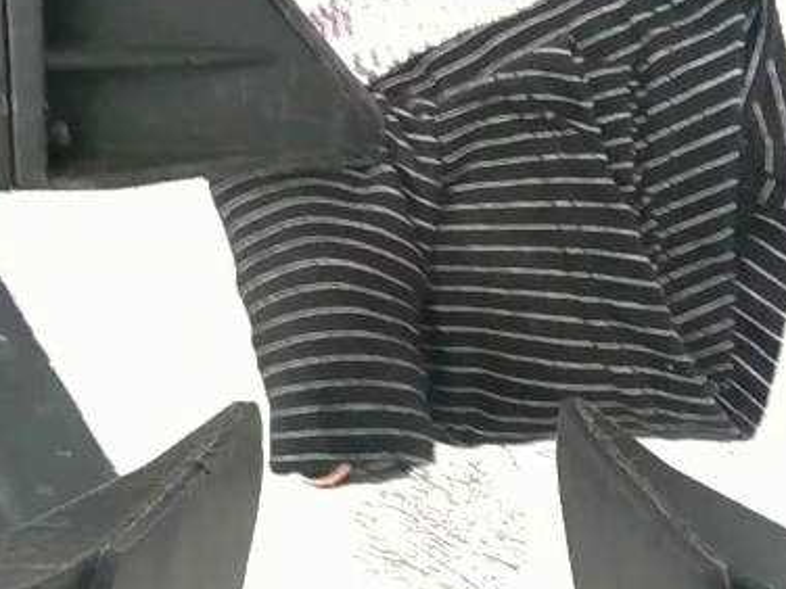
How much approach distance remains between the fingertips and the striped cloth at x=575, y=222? Roughly 51 millimeters
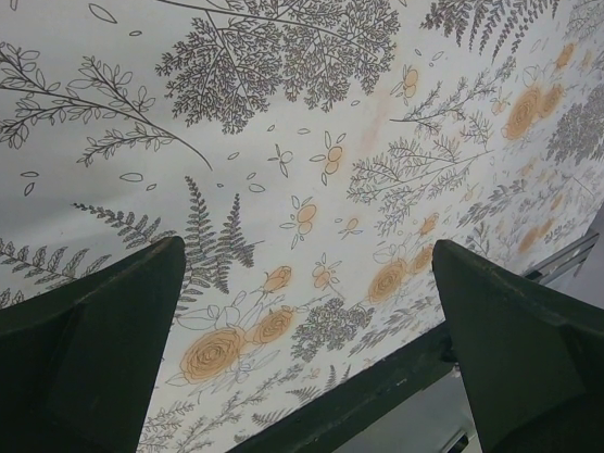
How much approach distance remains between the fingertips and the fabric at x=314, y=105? Roughly 81 millimeters
